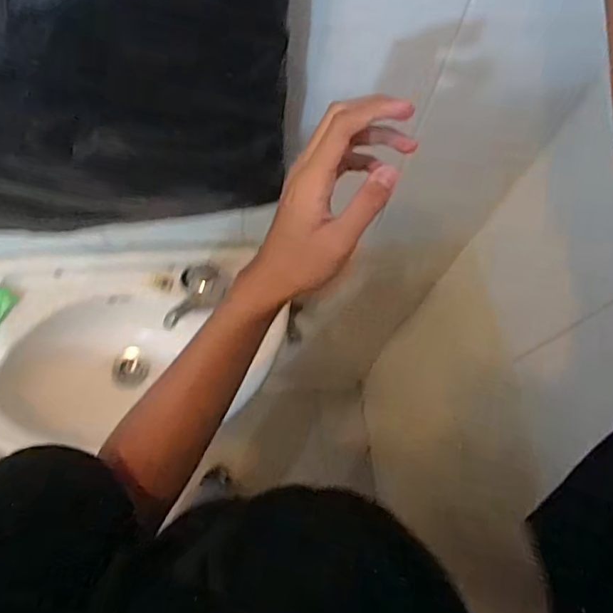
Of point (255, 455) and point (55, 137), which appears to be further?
point (255, 455)

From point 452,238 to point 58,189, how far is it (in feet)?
2.081

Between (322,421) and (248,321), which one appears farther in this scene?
(322,421)

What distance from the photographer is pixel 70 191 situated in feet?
1.391

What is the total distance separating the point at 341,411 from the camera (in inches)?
65.65

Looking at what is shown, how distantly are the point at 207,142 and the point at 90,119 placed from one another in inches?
4.32

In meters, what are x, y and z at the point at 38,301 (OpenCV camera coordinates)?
(-0.411, -0.008, 0.734)

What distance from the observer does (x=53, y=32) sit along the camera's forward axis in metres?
0.313

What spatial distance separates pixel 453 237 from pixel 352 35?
0.489 meters

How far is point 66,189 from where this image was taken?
1.371 ft

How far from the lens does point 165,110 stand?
15.91 inches

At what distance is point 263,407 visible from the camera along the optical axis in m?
1.659

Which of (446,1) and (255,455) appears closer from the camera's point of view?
(446,1)

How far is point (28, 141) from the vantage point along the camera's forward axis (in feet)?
1.207

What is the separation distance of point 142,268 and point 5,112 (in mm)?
465

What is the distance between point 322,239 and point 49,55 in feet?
0.777

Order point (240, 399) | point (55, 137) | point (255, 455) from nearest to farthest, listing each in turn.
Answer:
point (55, 137) < point (240, 399) < point (255, 455)

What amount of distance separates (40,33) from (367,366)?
143.6 cm

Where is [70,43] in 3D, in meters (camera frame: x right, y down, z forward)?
(-0.171, -0.189, 0.324)

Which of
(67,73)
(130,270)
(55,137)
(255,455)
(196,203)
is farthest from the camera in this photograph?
(255,455)

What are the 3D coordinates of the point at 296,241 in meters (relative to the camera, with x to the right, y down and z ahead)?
(-0.008, -0.048, 0.355)

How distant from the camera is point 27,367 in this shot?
2.345ft

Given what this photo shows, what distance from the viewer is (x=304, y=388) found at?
1.675 m
